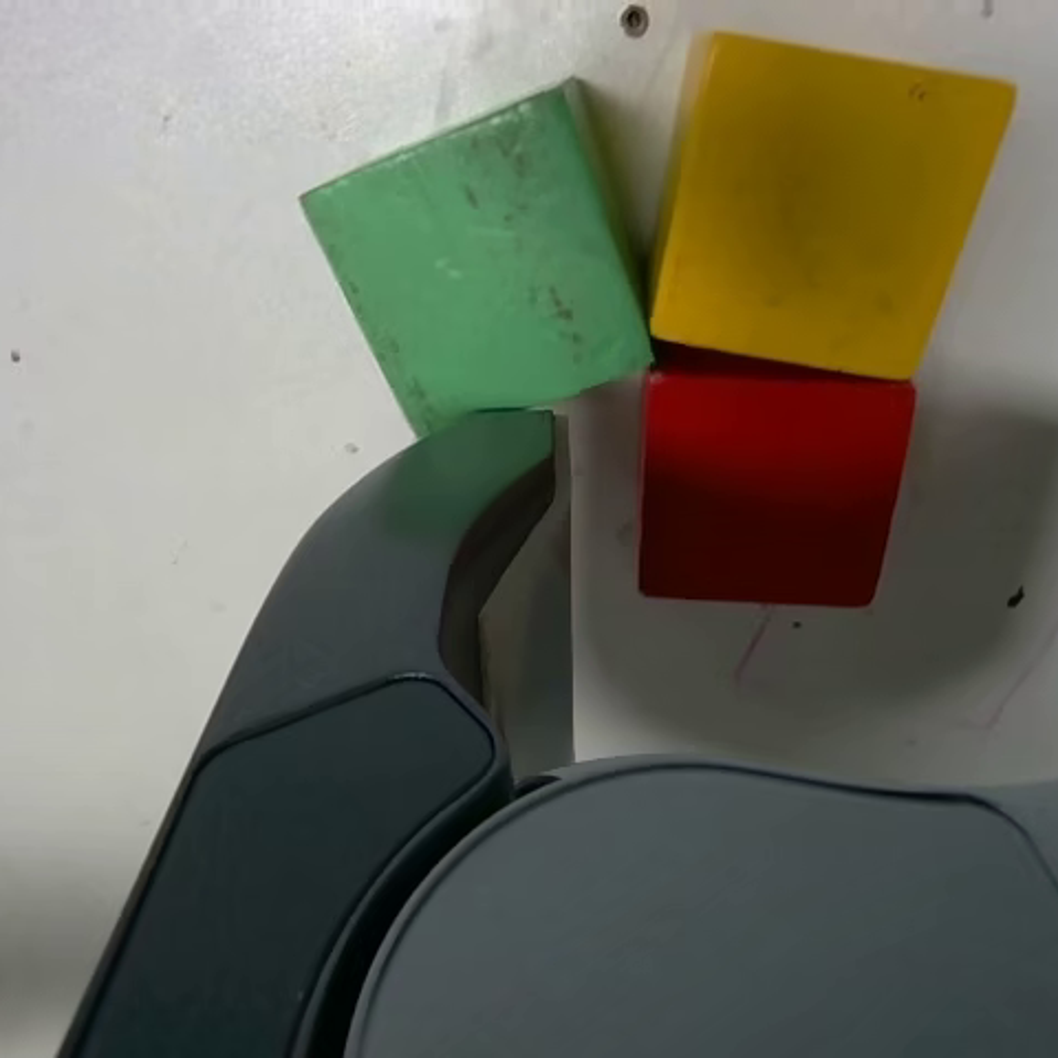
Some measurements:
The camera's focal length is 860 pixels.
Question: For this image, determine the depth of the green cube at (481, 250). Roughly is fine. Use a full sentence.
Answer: The green cube at (481, 250) has a depth from the camera of 5 in.

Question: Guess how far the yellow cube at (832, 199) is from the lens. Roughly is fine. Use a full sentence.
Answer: From where the picture was taken, the yellow cube at (832, 199) is about 5 in away.

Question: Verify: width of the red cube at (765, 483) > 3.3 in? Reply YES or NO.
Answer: NO

